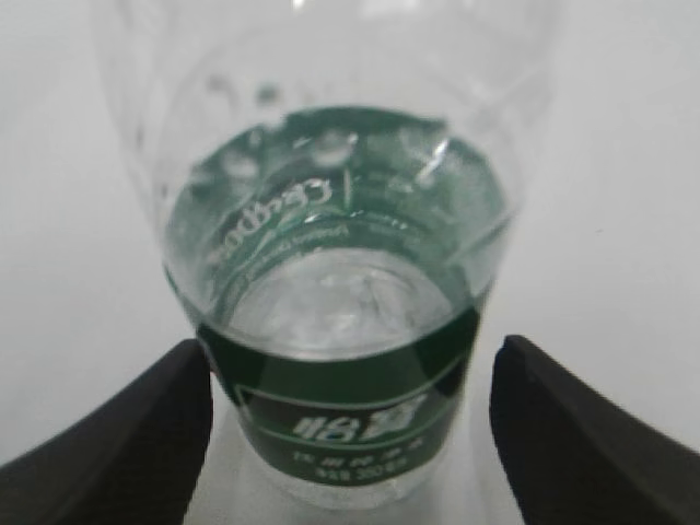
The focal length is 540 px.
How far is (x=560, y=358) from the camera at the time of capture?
16.5cm

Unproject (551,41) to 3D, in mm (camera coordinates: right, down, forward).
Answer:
(109, -110, 294)

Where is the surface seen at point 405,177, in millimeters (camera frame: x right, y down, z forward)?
(22, -27, 221)

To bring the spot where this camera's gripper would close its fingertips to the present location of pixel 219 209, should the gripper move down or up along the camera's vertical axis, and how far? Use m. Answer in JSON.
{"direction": "up", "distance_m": 0.038}

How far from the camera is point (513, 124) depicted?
0.802 ft

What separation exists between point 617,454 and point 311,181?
6.47 inches

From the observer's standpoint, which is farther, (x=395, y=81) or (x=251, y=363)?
(x=395, y=81)

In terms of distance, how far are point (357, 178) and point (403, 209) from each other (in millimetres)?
26

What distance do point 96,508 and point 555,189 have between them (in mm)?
193

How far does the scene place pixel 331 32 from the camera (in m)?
0.304

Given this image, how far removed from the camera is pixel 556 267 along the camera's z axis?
0.189 metres

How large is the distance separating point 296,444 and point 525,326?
0.097m

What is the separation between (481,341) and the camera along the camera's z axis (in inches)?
6.67

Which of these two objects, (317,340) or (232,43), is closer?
(317,340)

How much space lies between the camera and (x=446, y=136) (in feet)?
0.786

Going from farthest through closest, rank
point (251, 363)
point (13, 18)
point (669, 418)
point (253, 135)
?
point (13, 18) → point (253, 135) → point (669, 418) → point (251, 363)

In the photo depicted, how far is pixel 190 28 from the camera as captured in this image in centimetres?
30.7

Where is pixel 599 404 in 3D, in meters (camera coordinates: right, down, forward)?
(0.040, 0.026, 0.087)

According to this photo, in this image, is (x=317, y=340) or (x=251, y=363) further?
(x=317, y=340)

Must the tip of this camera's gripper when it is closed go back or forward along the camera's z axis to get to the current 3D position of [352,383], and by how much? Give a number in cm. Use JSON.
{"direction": "back", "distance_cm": 3.8}

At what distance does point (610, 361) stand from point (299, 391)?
4.64 inches

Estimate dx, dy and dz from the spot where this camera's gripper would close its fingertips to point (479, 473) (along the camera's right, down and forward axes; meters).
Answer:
(0.035, 0.035, 0.022)

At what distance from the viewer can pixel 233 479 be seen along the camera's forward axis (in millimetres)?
143

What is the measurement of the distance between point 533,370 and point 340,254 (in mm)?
101

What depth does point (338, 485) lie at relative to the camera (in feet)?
0.383

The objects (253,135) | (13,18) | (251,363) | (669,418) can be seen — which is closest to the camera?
(251,363)

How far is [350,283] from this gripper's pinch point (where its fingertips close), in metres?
0.062
